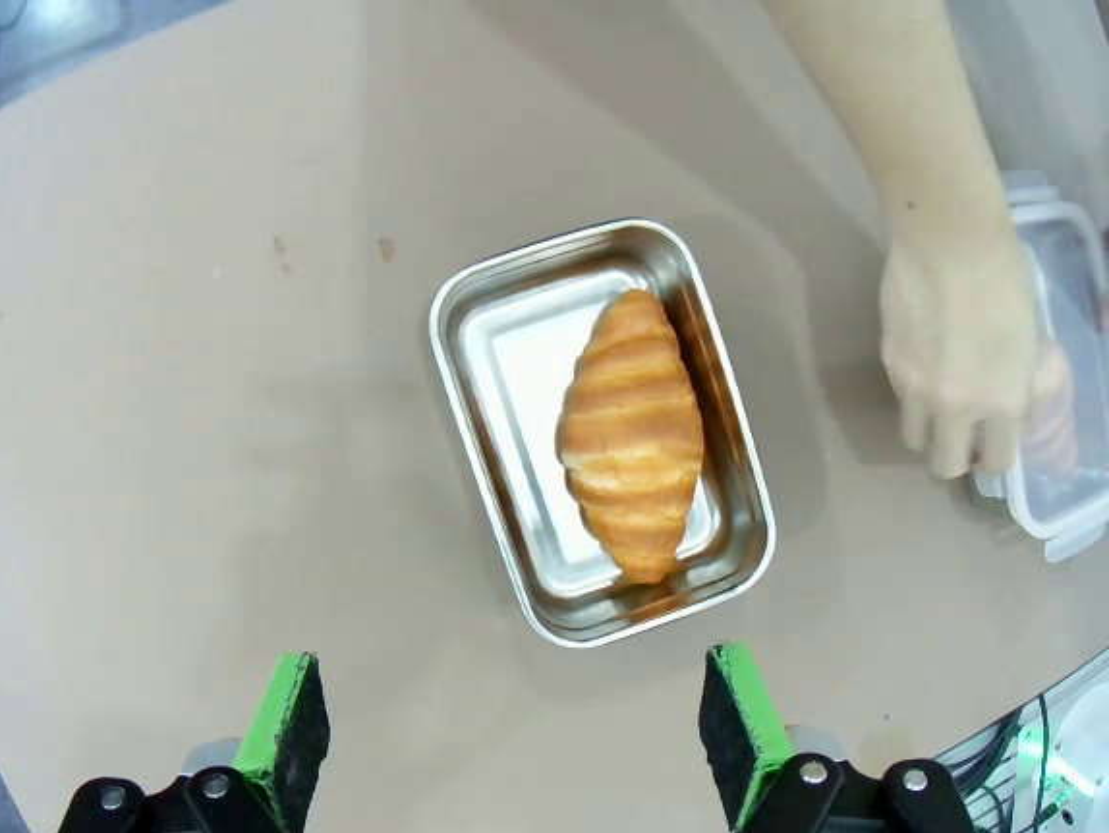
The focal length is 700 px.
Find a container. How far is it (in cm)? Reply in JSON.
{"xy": [514, 317], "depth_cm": 35.6}
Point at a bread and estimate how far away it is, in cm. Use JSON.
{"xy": [630, 443], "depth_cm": 32.2}
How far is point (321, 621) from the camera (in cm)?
37.3
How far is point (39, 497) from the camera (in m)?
0.36
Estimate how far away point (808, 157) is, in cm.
35.0
